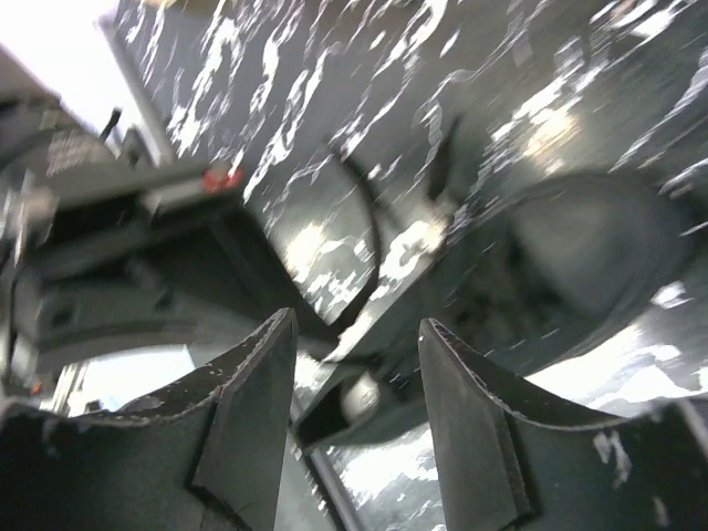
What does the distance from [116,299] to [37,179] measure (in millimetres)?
48

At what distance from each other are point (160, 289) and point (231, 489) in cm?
9.6

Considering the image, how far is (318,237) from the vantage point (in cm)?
36.4

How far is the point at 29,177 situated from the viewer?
0.145 meters

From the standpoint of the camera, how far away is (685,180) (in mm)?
196

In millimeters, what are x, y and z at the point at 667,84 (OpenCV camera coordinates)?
(142, -85, 197)

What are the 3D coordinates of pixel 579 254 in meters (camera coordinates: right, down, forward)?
(0.097, -0.007, 0.190)

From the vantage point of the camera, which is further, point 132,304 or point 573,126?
point 573,126

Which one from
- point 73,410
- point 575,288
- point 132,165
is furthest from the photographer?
point 73,410

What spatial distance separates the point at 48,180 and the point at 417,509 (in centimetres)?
31.3

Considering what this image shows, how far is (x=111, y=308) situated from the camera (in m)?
0.147

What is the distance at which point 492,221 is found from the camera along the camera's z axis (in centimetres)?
22.6

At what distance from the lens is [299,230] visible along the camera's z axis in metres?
0.378

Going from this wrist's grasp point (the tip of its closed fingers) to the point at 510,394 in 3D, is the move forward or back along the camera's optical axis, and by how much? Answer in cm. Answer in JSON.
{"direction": "back", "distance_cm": 6.8}

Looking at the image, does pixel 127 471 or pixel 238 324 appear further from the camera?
pixel 238 324

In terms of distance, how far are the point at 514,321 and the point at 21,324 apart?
194 mm

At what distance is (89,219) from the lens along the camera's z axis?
0.490 feet

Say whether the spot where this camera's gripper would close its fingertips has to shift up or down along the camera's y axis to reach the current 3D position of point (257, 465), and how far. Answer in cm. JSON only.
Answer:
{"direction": "down", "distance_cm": 2.6}

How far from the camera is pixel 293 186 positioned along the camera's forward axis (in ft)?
1.235

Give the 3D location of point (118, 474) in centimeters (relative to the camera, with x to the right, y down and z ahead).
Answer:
(-2.7, 2.3, 4.9)

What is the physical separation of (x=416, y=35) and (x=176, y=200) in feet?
0.657

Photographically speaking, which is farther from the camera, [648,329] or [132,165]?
[648,329]

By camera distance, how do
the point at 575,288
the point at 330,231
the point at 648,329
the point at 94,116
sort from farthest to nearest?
the point at 94,116 > the point at 330,231 > the point at 648,329 > the point at 575,288

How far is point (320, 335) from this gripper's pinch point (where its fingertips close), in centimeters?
5.2

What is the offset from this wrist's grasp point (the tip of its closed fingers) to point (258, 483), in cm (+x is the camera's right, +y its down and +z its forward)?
(-2.2, 3.1, -4.7)

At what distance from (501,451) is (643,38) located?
0.732 feet

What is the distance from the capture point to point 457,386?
0.093m
